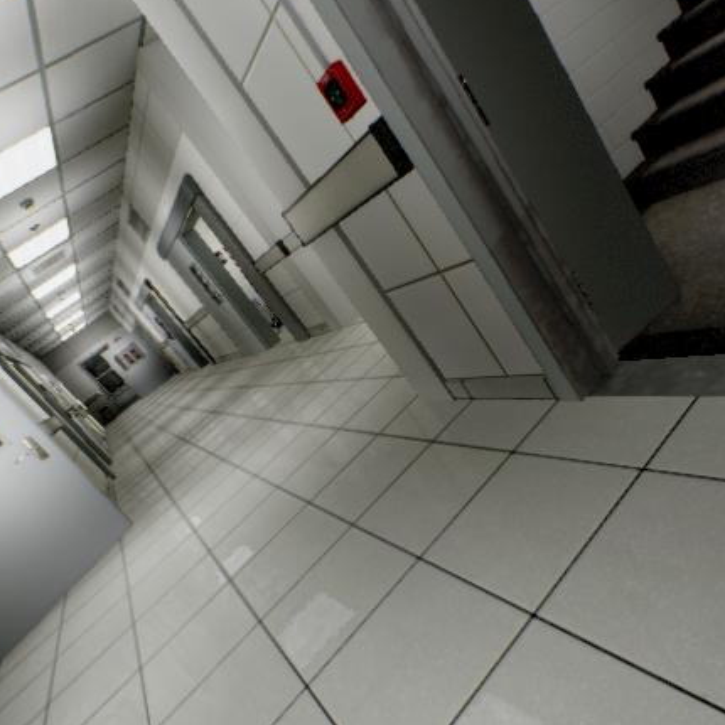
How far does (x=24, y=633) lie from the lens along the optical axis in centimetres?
355

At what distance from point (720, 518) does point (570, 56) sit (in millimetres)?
2829

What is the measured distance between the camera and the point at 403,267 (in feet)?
7.20

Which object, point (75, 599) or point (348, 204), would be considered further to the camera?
point (75, 599)

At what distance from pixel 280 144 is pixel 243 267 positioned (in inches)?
186

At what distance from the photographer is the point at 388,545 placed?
6.12 ft

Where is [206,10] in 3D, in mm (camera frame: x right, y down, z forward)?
(-574, -1283, 2045)

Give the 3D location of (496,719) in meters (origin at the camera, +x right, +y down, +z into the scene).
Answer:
(0.28, 0.74, 1.09)

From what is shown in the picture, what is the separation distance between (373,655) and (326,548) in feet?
2.24

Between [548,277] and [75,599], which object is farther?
[75,599]

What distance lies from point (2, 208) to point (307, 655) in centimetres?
659

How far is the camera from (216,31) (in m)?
2.08

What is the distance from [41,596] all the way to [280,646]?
2.88 meters

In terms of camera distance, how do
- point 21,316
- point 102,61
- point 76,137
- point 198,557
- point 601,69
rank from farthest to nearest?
point 21,316 → point 76,137 → point 102,61 → point 601,69 → point 198,557

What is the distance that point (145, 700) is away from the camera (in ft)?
6.47

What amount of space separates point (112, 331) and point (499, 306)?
21.6 m

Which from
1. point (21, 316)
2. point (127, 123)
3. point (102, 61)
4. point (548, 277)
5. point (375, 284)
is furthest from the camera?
point (21, 316)

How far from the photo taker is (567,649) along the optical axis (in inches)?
44.3

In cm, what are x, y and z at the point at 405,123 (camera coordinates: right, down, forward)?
(13, -71, 166)

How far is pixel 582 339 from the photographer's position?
1.89m

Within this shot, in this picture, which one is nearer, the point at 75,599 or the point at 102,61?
the point at 75,599

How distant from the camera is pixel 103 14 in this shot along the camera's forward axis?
4384mm

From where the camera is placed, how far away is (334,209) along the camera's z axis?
219 centimetres
